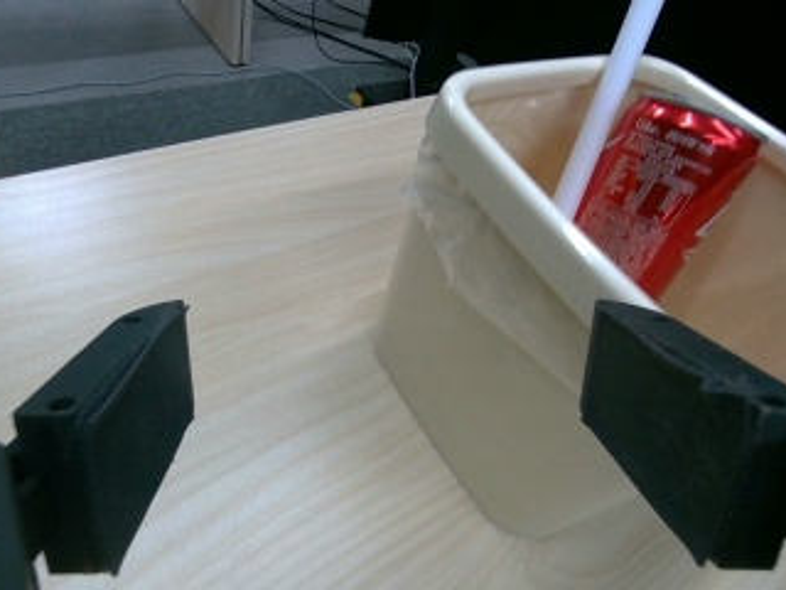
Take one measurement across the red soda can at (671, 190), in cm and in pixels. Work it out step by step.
Actual size ≈ 5.4 cm
Edge pixels: (607, 145), (713, 220)
Apparent size = sqrt((713 - 607)^2 + (220 - 145)^2) = 130 px
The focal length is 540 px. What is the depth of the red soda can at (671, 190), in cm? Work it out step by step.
Distance from the camera = focal length * actual size / apparent size = 540 * 5.4 / 130 = 22.4 cm
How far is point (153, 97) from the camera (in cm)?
150.4
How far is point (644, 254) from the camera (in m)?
0.228
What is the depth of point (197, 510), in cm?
23.1
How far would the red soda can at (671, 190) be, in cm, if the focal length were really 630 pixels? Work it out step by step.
Distance from the camera = focal length * actual size / apparent size = 630 * 5.4 / 130 = 26.2 cm
